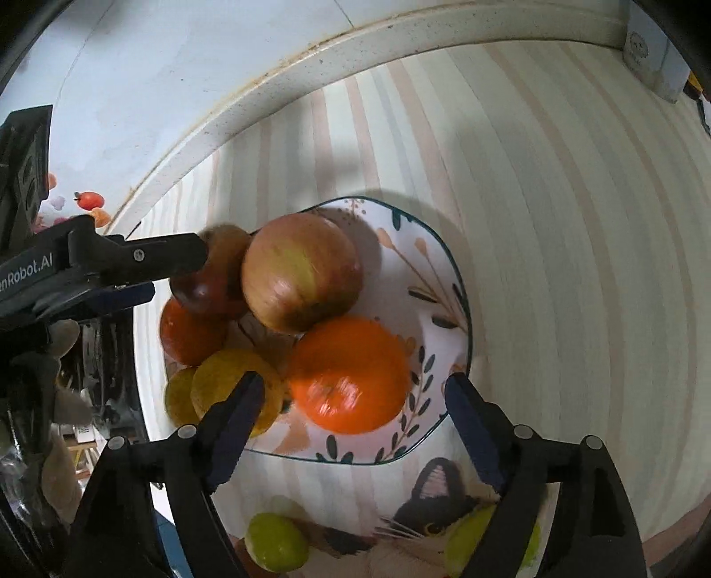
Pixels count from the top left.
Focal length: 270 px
**Question:** Seen from the camera, which is farther off, point 322,420 or point 292,403?
**Answer:** Between point 322,420 and point 292,403, the more distant from the lens is point 292,403.

**Question:** please estimate depth for point 236,374
**Answer:** The scene depth at point 236,374 is 0.143 m.

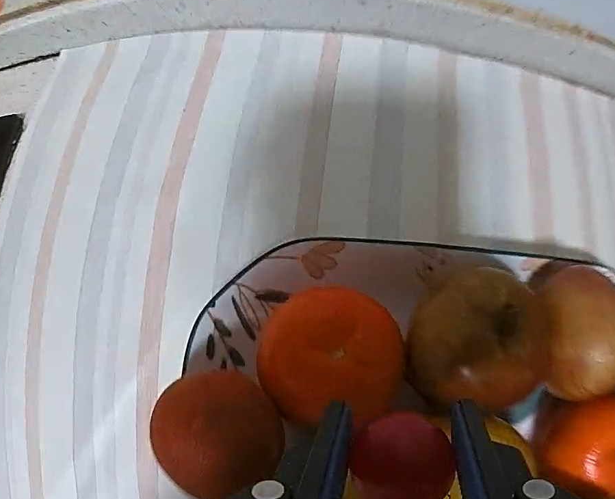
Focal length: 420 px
**Question:** please estimate depth for point 613,48
**Answer:** The scene depth at point 613,48 is 0.223 m.

